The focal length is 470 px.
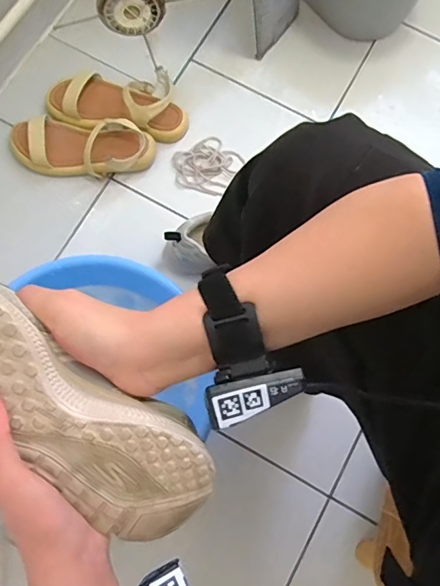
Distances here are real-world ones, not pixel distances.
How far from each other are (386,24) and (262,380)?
91.9 cm

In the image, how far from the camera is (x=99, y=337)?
30.2 cm

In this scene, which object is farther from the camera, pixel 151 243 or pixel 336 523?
pixel 151 243

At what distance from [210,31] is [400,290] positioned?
0.843 m

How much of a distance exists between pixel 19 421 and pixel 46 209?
76.6 cm

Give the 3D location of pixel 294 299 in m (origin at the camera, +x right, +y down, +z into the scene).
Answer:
(0.049, 0.004, 0.306)

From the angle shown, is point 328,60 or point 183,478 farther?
point 328,60

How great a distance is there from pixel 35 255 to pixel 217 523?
2.092 ft

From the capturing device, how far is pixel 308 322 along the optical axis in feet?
1.028

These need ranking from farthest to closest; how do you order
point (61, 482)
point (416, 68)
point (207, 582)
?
point (416, 68) → point (207, 582) → point (61, 482)

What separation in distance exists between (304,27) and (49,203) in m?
0.641

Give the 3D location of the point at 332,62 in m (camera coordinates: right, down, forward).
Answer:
(0.229, -0.470, 0.971)

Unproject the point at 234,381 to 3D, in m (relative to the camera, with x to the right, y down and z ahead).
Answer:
(0.010, 0.060, 0.317)

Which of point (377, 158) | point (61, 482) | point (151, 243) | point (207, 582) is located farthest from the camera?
point (151, 243)

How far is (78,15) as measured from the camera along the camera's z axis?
96.2 cm

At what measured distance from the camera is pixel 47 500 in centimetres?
28.9

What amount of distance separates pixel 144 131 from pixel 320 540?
2.539 ft

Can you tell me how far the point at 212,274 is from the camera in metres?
0.331

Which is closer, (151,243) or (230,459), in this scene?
(230,459)

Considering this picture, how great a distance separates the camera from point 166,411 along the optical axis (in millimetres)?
345

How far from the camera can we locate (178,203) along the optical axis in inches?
34.40

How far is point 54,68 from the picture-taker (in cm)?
92.4

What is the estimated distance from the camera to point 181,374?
0.321 m
